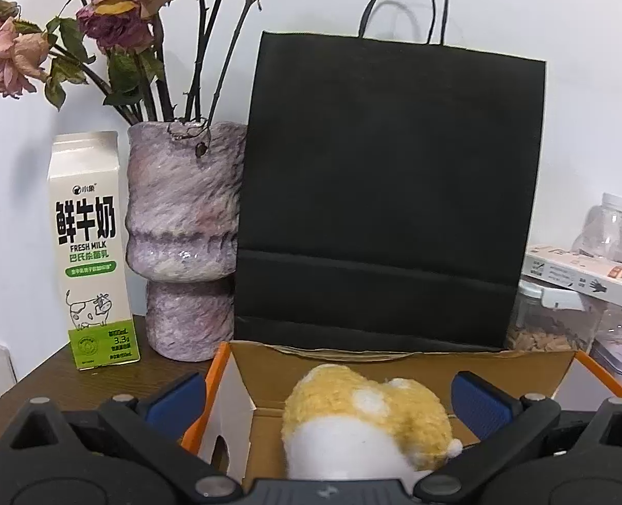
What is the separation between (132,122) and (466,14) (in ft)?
1.228

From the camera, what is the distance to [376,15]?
367 millimetres

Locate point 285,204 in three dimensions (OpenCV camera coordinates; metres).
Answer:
(-0.022, -0.041, 0.326)

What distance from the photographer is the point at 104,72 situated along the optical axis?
0.327 metres

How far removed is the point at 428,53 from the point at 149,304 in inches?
14.19

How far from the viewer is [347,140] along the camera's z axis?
307 mm

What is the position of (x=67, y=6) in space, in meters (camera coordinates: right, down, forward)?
(-0.373, -0.381, 0.404)

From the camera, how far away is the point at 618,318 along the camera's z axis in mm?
352

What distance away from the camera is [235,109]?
16.39 inches

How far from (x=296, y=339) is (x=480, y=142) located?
0.775ft

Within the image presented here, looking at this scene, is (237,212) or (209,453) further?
(237,212)

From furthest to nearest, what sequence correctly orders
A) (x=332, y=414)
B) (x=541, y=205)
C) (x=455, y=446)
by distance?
(x=541, y=205), (x=455, y=446), (x=332, y=414)

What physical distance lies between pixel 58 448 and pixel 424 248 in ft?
0.978

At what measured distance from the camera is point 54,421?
70 mm

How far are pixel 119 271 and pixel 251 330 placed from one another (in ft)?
0.457

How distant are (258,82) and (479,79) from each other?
185mm

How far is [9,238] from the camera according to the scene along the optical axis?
1.693 feet

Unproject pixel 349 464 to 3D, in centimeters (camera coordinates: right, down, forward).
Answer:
(1.5, 8.7, 14.1)

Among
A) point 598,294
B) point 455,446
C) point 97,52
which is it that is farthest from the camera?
point 97,52

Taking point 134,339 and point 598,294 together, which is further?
point 134,339

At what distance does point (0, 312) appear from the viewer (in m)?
0.564

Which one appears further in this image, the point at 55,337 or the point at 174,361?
the point at 55,337

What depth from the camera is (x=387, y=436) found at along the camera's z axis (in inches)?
6.61
